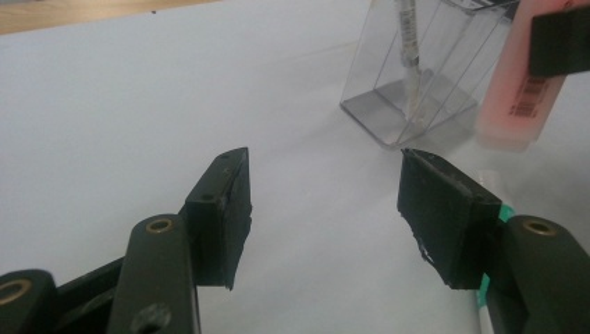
**Question:** Which is the far one, the spot at pixel (425, 189) or the spot at pixel (49, 103)?
**Answer:** spot at pixel (49, 103)

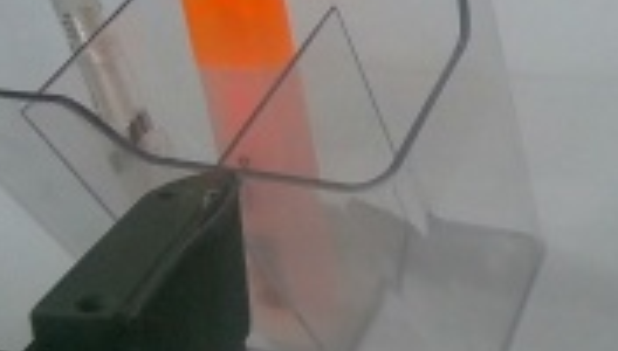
**Question:** Which is the far one, the holder @ (395, 173) or the spot at pixel (517, 257)?
**Answer:** spot at pixel (517, 257)

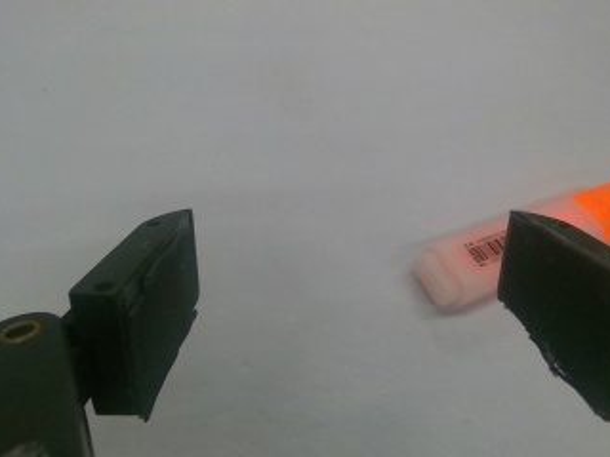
**Question:** Which is the far one, the highlighter @ (475, 259) or the spot at pixel (551, 151)?
**Answer:** spot at pixel (551, 151)

